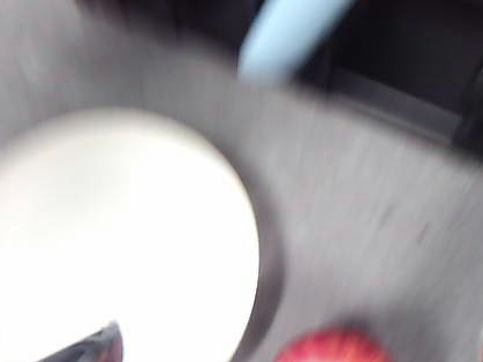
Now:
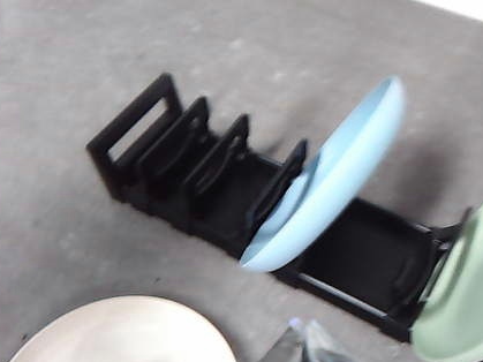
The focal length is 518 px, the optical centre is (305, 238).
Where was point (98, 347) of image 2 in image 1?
[74, 186]
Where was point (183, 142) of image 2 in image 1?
out of view
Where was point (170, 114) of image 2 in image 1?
out of view
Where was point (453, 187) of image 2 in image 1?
out of view
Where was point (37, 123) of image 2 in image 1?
out of view
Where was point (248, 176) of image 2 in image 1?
out of view
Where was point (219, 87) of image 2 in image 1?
out of view
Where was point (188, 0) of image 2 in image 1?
out of view
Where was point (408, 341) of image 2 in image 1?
out of view
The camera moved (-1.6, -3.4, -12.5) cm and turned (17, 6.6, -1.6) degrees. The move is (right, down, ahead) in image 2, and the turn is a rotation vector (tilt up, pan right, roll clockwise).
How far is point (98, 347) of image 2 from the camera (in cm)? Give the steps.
Match in image 1: (74, 186)
Lens distortion: small
Without the rotation = (74, 186) rotated by (-17, -6.6, 1.6) degrees = (-6, 335)
Disparity in x = -6 - 98 = -104 px
Pixels from centre = -6 - 305 = -311 px
Depth = (focal length × move right - pixels from centre × move ahead) / disparity = (518 × (-1.6) - (-311) × (-12.5)) / (-104) = (-828.8 - 3887.5) / (-104) = -4716.3 / (-104) = 45.3 cm
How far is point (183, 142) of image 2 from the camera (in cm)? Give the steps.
Match in image 1: out of view, so can't triangulate
Depth by eye ≈ 53.6 cm
